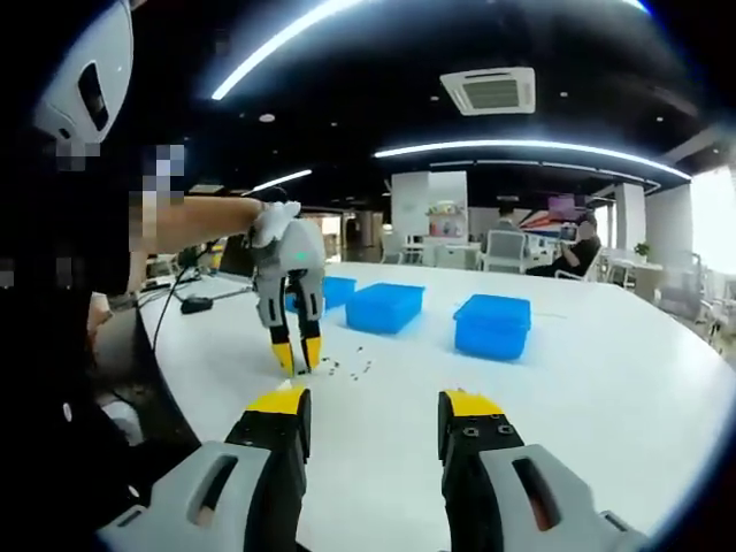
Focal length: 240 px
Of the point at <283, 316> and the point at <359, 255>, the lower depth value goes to the point at <283, 316>.
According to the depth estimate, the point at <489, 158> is 3.937 meters from the camera.
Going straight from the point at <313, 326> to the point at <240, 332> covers 0.219 meters.
